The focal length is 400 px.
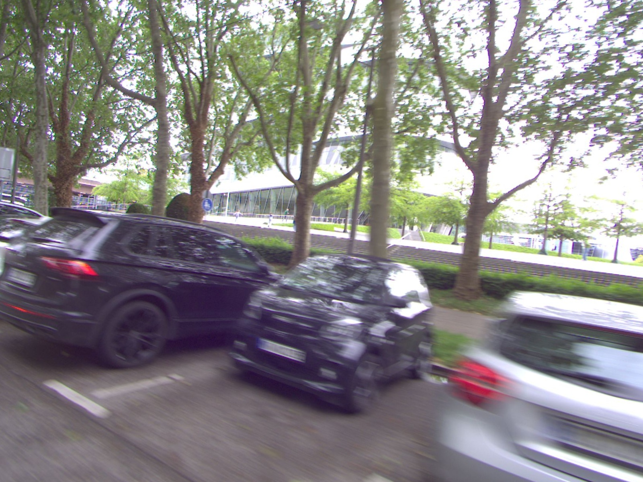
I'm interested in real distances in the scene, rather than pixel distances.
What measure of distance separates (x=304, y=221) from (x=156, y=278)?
12.7 meters

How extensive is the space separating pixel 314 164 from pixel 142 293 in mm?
14298

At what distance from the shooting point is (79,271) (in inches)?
155

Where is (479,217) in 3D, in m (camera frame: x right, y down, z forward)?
(5.25, -0.76, 12.97)

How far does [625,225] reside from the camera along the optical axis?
34.8 meters

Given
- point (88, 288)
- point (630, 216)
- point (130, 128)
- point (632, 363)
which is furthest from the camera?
point (630, 216)

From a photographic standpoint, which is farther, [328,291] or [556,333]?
[328,291]

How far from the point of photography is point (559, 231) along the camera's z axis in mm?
42826

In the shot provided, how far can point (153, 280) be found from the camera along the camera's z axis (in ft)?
14.4

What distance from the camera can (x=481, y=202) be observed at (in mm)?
12852

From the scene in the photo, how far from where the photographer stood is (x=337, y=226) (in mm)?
52072

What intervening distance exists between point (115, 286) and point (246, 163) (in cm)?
2513

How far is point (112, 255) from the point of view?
13.7 ft

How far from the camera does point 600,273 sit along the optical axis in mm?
20874

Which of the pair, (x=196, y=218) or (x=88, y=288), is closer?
(x=88, y=288)

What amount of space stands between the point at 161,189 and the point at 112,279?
788 centimetres

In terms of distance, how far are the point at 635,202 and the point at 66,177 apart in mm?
45282

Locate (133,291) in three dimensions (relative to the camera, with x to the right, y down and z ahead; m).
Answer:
(-1.96, 0.51, 4.22)

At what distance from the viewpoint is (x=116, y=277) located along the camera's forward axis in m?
4.15

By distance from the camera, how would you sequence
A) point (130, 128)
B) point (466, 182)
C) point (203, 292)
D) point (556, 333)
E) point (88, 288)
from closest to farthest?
point (556, 333)
point (88, 288)
point (203, 292)
point (130, 128)
point (466, 182)

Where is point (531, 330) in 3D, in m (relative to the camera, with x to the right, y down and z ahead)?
(1.32, 0.54, 2.42)

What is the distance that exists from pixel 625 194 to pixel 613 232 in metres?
3.45

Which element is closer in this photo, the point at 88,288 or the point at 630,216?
the point at 88,288
